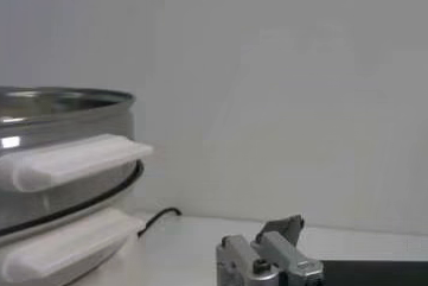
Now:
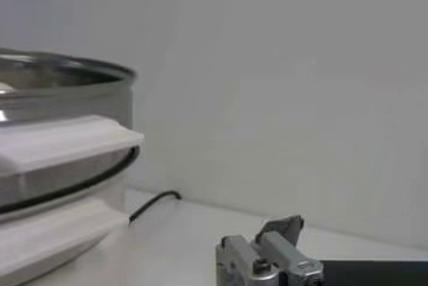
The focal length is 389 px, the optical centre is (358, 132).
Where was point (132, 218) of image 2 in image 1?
[139, 234]
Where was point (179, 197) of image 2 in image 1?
[179, 213]
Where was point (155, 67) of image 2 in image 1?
[145, 91]
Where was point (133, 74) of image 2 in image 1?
[132, 97]
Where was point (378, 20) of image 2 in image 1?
[351, 26]
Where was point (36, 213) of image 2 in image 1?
[64, 223]
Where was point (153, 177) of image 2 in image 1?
[154, 196]
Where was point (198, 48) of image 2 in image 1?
[185, 68]
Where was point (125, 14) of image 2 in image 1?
[111, 44]
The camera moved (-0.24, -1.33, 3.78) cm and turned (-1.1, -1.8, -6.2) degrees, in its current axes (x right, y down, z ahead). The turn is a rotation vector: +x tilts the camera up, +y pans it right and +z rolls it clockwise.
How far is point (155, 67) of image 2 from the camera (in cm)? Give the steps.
Same point in image 1: (145, 91)
Lens distortion: small
Without the rotation = (145, 91) rotated by (1.1, 1.8, 6.2) degrees = (166, 62)
Shift in x = 166 - 155 = 11 px
Pixels from centre = 166 - 358 = -192 px
Depth = (focal length * move right - pixels from centre * move ahead) / shift = (389 * (-0.24) - (-192) * 3.78) / 11 = (-93.36 - (-725.76)) / 11 = 632.4 / 11 = 57.5 cm
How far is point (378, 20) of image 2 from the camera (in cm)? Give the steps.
Same point in image 1: (351, 26)
Lens distortion: small
Without the rotation = (351, 26) rotated by (1.1, 1.8, 6.2) degrees = (375, 18)
Shift in x = 375 - 378 = -3 px, too small to triangulate
Depth by eye ≈ 50.3 cm
